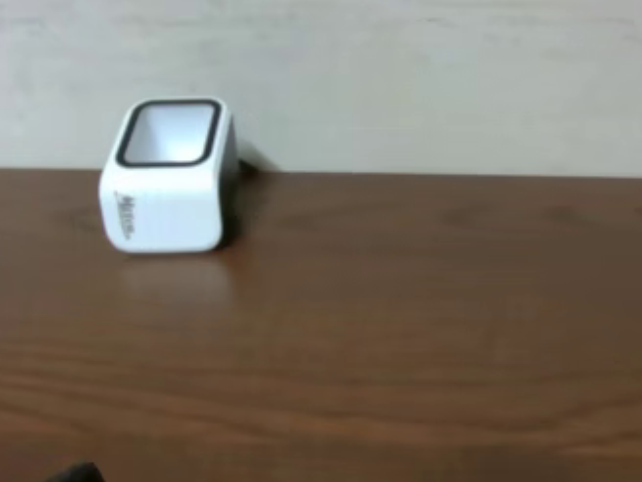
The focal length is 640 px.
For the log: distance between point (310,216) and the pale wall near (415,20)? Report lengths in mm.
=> Approximately 186 millimetres.
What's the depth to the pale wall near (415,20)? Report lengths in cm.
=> Approximately 53.3 centimetres.
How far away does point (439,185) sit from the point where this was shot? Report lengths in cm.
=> Approximately 58.3 centimetres.
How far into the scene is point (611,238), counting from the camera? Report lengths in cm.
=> Approximately 47.7 centimetres.
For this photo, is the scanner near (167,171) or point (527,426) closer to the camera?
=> Point (527,426).
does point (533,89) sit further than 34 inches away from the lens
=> No.
